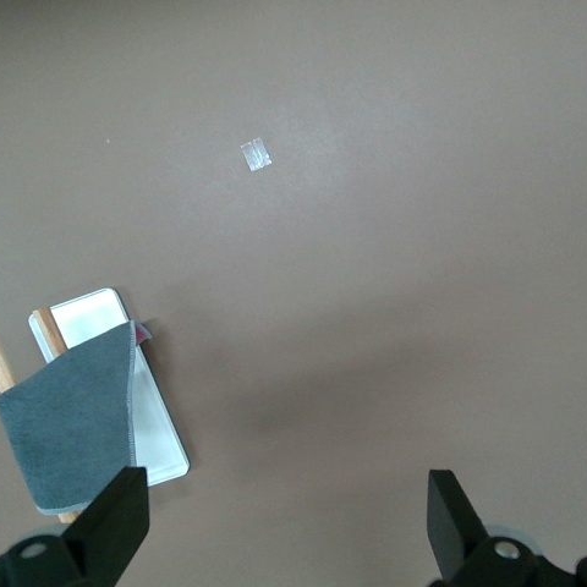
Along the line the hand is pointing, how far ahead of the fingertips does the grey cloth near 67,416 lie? 27.0cm more.
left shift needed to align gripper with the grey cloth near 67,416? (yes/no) Yes
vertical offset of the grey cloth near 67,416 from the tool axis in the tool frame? Move 7.2cm down.
